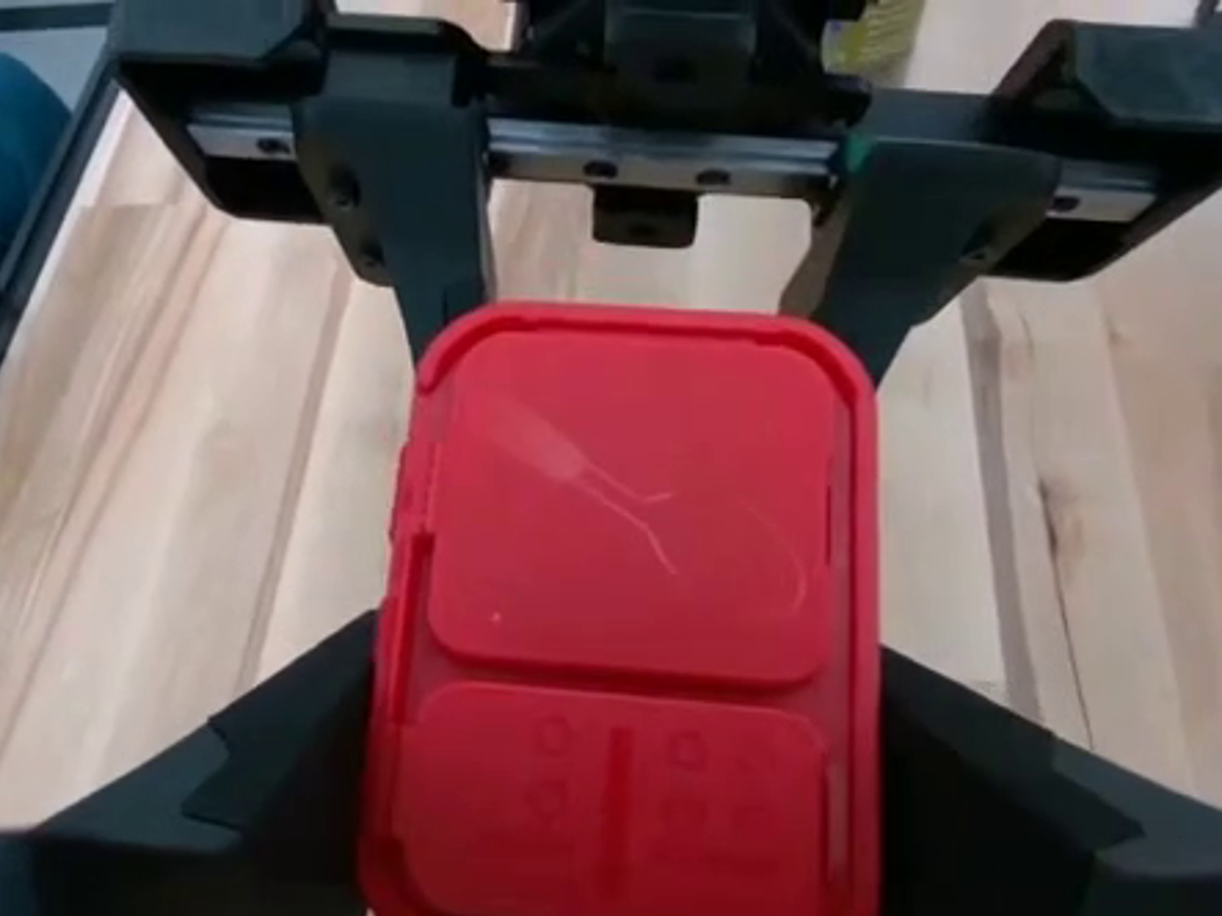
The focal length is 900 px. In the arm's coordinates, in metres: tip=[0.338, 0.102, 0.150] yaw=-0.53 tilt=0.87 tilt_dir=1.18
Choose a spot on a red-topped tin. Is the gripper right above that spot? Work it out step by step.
Red-topped tin: pixel (622, 798)
Spot straight below the gripper: (605, 653)
Gap right in the picture: about 0.002 m
Gap up in the picture: about -0.021 m
Picture right, in the arm's axes = (cos(yaw), sin(yaw)) = (cos(-0.53), sin(-0.53)) = (0.863, -0.506)
Picture up, in the arm's axes = (-sin(yaw), cos(yaw)) = (0.506, 0.863)
Move = gap right * picture right + gap up * picture up = 0.002 * (0.863, -0.506) + (-0.021) * (0.506, 0.863) = (-0.009, -0.019) m
New position = tip + move = (0.338, 0.102) + (-0.009, -0.019) = (0.329, 0.083) m
Length of the move = sqrt((-0.009)^2 + (-0.019)^2) = 0.021 m
Lined up (within 0.02 m)? 0.021 >= 0.02, so no
